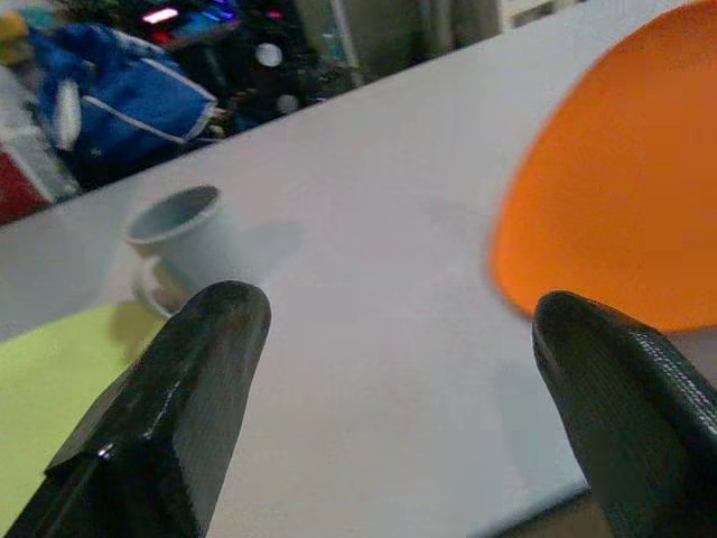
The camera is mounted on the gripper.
### Is the spot at pixel (667,354) or is the spot at pixel (328,506) the farther one from the camera?
The spot at pixel (328,506).

### Determine whether the spot at pixel (91,409) is positioned at a distance of less than 10cm from the camera.
Yes.

### From the camera, how far is the spot at pixel (239,413), in centimeters?
About 8.7cm.

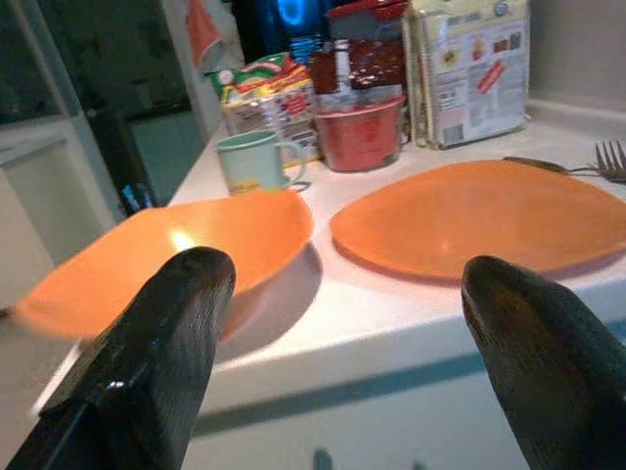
### Is the spot at pixel (188,293) or is the spot at pixel (246,187) the farther one from the camera?
The spot at pixel (246,187).

### Determine whether the spot at pixel (449,192) is positioned at a distance of less than 33cm from the camera.
No.

### From the camera, how far is the spot at pixel (322,352), in centimeters?
About 25.2cm.

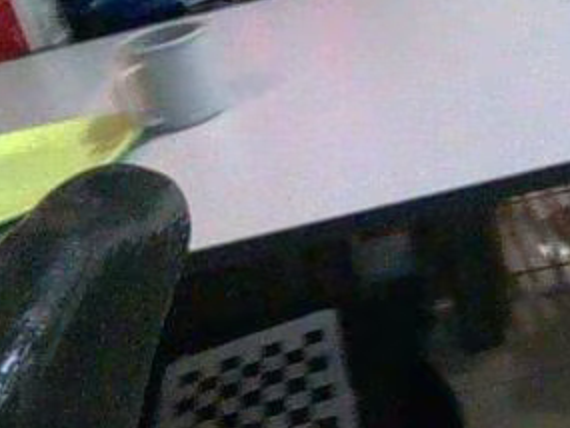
### Is the spot at pixel (85,7) or is the spot at pixel (129,223) the farther one from the camera?
The spot at pixel (85,7).

### Determine whether the spot at pixel (25,73) is positioned at a distance of less than 70cm from the camera.
No.

### From the camera, how far is the spot at pixel (385,209), in centimeters?
About 48.8cm.

